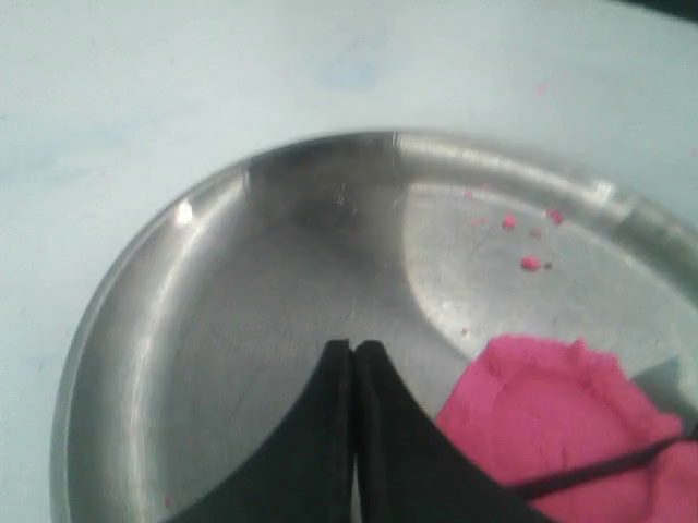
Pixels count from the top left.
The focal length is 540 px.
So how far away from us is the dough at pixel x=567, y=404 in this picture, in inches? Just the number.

6.0

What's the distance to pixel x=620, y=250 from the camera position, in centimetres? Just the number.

24.5

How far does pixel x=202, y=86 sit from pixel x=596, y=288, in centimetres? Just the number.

23.4

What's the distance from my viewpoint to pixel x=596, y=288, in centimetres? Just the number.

22.5

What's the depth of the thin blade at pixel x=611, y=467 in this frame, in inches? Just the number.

5.5

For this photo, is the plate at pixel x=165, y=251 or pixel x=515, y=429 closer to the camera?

pixel x=515, y=429

